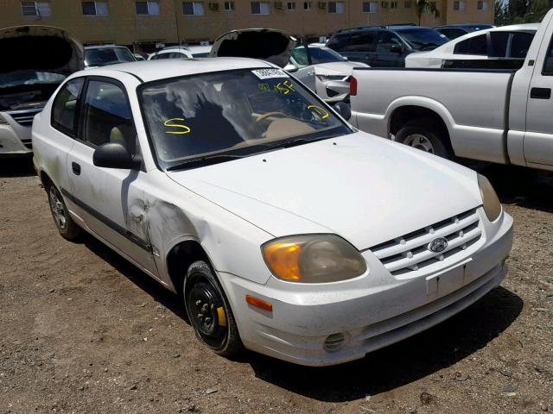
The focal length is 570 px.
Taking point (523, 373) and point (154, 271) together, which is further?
point (154, 271)

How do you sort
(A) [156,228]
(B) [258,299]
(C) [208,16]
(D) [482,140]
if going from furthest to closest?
1. (C) [208,16]
2. (D) [482,140]
3. (A) [156,228]
4. (B) [258,299]

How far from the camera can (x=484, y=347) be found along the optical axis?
127 inches

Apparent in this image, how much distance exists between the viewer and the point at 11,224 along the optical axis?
6203mm

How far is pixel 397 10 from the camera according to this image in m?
51.3

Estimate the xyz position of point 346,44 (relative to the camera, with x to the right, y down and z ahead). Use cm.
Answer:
(176, -413, 1455)

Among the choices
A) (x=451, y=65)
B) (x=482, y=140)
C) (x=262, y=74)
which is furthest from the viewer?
(x=451, y=65)

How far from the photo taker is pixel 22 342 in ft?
12.2

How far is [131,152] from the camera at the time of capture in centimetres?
379

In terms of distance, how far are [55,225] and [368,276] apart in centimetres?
415

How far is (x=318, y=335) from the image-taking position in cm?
272

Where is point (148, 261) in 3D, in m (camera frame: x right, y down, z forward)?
(-0.84, 0.36, 3.77)

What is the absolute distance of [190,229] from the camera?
3.18m

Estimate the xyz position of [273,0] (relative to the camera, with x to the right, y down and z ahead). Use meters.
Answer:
(-0.23, -16.00, 44.38)

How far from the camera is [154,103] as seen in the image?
12.7 feet

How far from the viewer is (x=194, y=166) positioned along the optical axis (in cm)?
351

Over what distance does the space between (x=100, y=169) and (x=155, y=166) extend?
0.74m

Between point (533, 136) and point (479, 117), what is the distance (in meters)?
0.56

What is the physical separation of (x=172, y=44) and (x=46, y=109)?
1514 inches

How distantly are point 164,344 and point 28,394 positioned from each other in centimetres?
80

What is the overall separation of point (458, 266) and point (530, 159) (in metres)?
2.79

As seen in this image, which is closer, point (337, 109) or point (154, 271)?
point (154, 271)

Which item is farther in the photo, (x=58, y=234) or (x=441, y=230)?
(x=58, y=234)
